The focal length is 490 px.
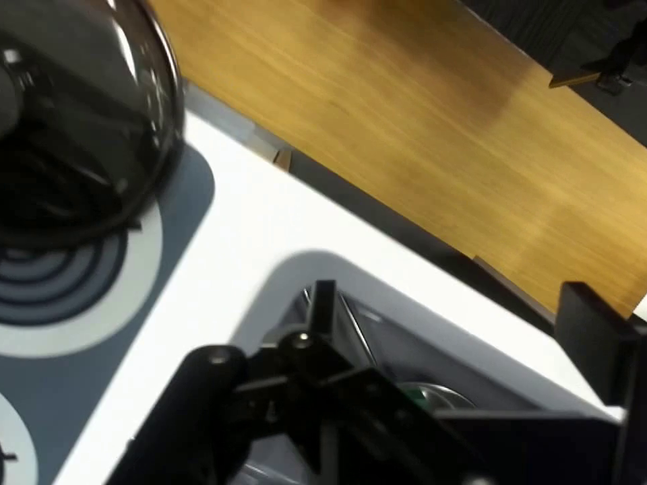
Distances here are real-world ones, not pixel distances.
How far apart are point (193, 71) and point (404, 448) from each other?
69.3cm

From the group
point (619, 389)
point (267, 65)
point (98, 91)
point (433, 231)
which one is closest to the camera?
point (619, 389)

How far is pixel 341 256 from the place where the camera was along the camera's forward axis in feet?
0.74

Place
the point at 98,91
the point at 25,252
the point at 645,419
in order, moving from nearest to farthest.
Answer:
the point at 645,419 < the point at 98,91 < the point at 25,252

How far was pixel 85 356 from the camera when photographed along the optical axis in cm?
23.7

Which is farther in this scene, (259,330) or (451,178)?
(451,178)

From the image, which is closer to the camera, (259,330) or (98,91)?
(98,91)

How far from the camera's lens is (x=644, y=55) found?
1.204 ft

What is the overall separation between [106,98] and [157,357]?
117 mm

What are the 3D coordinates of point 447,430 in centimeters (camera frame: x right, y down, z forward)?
(2.0, 3.1, 8.0)

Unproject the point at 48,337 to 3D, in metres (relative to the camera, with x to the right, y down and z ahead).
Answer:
(-0.124, 0.043, 0.234)

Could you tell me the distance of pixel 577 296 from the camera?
5.79 inches

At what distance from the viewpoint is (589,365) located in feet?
0.46

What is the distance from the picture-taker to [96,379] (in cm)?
24.0

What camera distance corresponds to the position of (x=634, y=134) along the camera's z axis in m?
1.08

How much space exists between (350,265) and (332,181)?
46.2cm

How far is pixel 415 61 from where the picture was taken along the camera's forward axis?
697 mm

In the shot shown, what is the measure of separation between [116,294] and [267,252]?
70 millimetres

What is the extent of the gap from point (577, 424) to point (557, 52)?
1.14m

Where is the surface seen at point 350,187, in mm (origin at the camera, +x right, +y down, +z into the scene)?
(38, -76, 686)

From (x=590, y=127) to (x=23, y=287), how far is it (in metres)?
0.77

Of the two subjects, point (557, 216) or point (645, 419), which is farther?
point (557, 216)

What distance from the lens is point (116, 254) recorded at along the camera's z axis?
0.22m
